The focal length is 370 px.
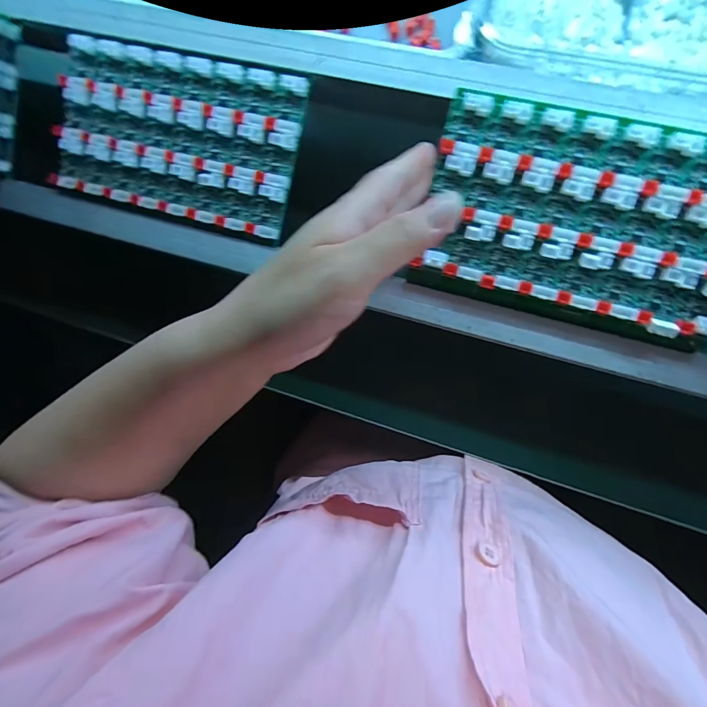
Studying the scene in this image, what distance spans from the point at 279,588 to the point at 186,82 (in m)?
0.309

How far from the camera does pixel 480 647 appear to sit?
0.157 metres

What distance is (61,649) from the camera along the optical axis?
140mm

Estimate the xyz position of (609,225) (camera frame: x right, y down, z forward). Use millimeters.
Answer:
(146, -73, 212)

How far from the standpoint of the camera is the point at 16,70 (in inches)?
10.52

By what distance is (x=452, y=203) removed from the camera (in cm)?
15.6

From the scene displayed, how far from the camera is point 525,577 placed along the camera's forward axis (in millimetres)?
192

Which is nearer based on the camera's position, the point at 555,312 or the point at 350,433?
the point at 555,312

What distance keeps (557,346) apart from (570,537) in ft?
0.390

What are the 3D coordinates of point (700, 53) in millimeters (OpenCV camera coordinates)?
(229, -198, 244)

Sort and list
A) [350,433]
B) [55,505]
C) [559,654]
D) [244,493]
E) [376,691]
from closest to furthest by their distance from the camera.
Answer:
[376,691]
[559,654]
[55,505]
[244,493]
[350,433]

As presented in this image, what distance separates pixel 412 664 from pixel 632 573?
0.512 feet

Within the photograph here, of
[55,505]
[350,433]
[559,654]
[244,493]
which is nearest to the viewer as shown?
[559,654]

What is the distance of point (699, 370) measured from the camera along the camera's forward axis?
0.220 metres

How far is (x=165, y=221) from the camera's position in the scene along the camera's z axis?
261 millimetres

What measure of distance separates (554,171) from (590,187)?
2.1 centimetres

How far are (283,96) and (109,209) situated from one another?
14.7 cm

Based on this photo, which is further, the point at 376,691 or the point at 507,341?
the point at 507,341

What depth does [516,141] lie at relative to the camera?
21.3 cm

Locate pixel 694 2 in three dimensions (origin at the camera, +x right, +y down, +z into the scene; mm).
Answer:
(239, -246, 260)

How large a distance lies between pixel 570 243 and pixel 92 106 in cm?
32.5

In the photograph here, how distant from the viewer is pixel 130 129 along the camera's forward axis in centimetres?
26.1

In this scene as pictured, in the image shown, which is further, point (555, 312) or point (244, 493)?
point (244, 493)
